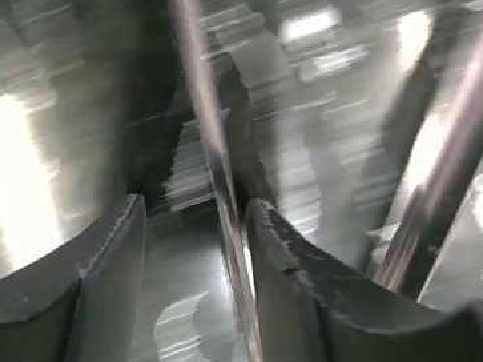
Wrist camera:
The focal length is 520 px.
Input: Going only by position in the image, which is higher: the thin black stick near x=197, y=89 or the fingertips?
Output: the thin black stick near x=197, y=89
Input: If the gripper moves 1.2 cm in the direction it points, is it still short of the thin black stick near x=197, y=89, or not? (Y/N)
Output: Y
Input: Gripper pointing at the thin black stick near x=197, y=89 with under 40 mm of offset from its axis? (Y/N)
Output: Y
